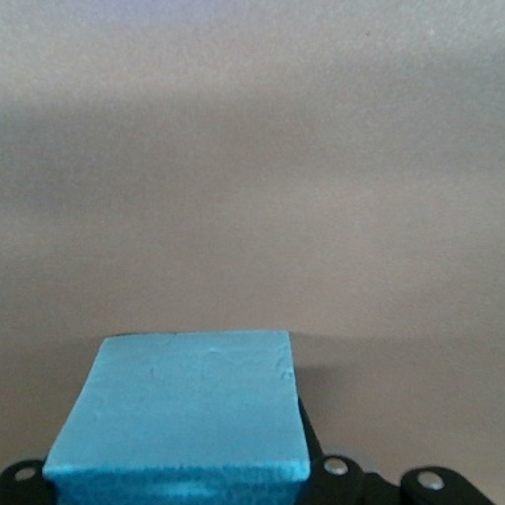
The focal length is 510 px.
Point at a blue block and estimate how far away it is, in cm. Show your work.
Location: (179, 450)
Edge pixels: (57, 438), (303, 438)
Size in pixels = 303 − 57 = 246 px
Physical size ≈ 5.7 cm
Distance = focal length × physical size / size in pixels = 510 × 5.7 / 246 = 11.8 cm
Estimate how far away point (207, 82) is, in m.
0.137
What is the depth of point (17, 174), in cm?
14.8
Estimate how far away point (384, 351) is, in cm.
16.3
